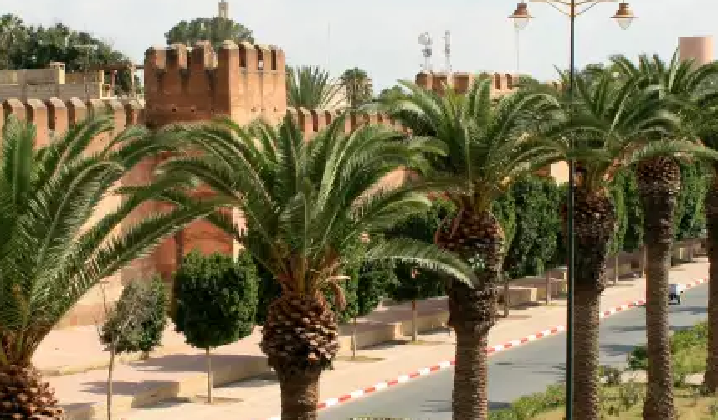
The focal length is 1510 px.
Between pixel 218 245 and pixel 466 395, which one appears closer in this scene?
pixel 466 395

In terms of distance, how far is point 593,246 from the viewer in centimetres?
2155

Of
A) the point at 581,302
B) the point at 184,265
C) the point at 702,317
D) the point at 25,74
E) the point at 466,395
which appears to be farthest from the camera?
the point at 25,74

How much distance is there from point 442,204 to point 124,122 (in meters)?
7.98

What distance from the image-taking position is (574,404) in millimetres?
21504

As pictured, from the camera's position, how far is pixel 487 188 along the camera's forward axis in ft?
58.8

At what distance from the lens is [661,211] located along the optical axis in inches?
950

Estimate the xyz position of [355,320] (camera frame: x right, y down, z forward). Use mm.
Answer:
(-77, 2521, 34370)

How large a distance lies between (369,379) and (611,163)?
34.9 feet

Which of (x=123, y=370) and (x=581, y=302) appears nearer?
(x=581, y=302)

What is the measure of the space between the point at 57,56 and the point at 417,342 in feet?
130

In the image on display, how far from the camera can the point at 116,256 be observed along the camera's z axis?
11.9 m

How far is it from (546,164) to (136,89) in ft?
134

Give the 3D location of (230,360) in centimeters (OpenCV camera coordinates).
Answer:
(-267, 312, 3109)

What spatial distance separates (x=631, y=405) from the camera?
89.7 ft

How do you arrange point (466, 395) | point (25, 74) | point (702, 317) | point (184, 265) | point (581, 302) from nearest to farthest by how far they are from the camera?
1. point (466, 395)
2. point (581, 302)
3. point (184, 265)
4. point (702, 317)
5. point (25, 74)

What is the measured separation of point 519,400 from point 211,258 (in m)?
6.40

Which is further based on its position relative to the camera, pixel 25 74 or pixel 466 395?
pixel 25 74

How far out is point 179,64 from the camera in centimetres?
3675

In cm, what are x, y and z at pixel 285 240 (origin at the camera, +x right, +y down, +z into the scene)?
(-64, 26, 1317)

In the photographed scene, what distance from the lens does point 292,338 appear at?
519 inches

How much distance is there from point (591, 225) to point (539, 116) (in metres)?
3.44

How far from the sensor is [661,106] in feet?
71.1
